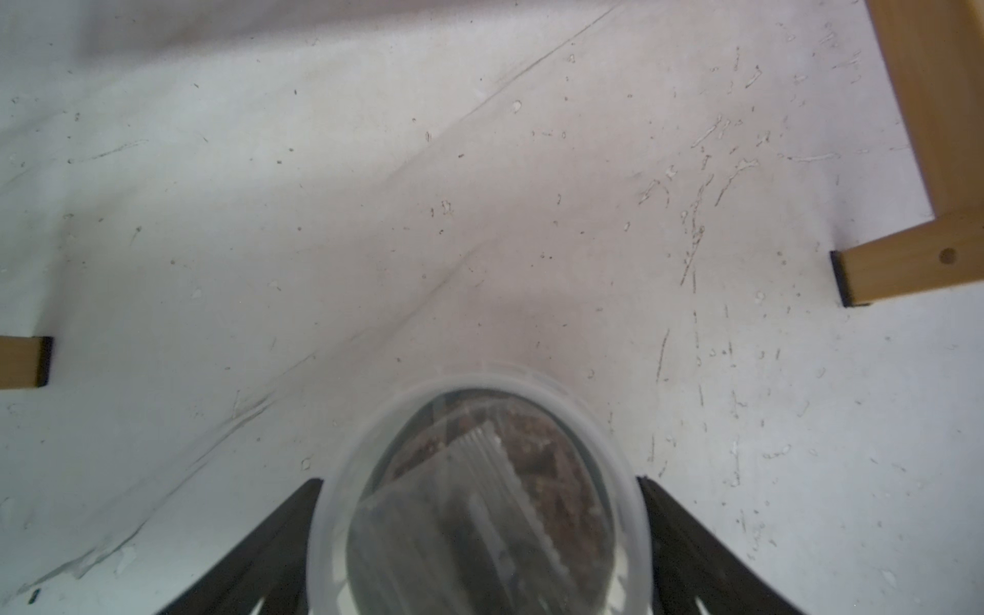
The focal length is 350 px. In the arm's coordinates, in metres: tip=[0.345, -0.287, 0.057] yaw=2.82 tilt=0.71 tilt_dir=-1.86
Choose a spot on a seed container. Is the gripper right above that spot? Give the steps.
Seed container: at (478, 506)
Where the gripper would land: (484, 498)
Offset right in the picture ≈ -0.001 m
Offset up in the picture ≈ 0.005 m (measured parallel to the ground, though from here the point appears below the landing spot)
Picture right, in the arm's axes = (cos(yaw), sin(yaw)) = (cos(2.82), sin(2.82)) = (-0.949, 0.316)
Picture up, in the arm's axes = (-sin(yaw), cos(yaw)) = (-0.316, -0.949)
Move = offset right * picture right + offset up * picture up = -0.001 * (-0.949, 0.316) + 0.005 * (-0.316, -0.949) = (-0.001, -0.005) m
Goal = tip + move = (0.345, -0.287) + (-0.001, -0.005) = (0.344, -0.292) m
Distance to move = sqrt((-0.001)^2 + (-0.005)^2) = 0.005 m
Lined up (within 0.02 m)? 0.005 < 0.02, so yes
